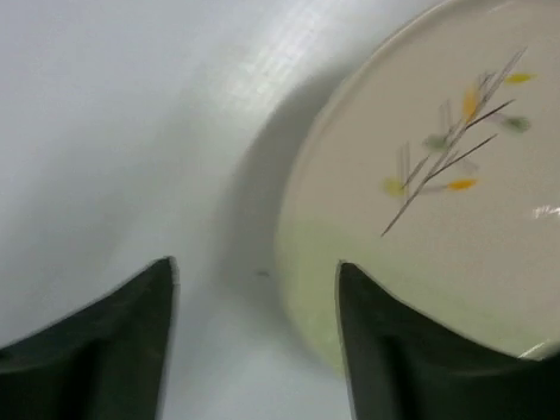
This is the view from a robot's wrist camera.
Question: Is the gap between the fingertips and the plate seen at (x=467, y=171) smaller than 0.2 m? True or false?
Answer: True

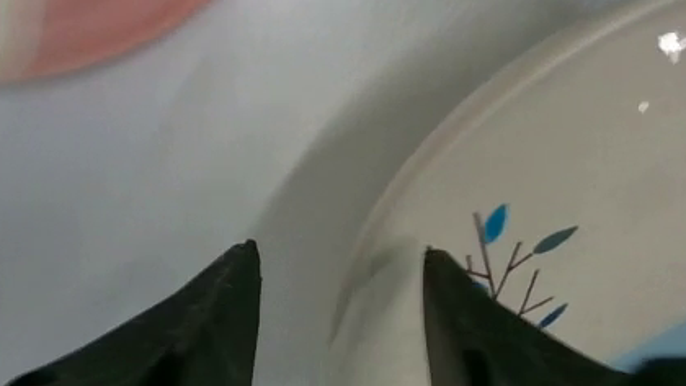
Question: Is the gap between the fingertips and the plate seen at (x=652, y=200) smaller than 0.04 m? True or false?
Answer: False

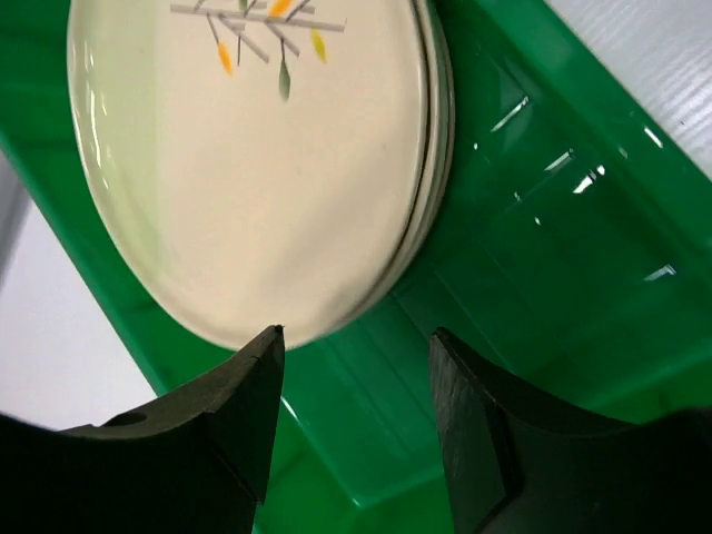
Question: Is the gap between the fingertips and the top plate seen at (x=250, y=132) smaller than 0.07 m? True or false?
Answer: False

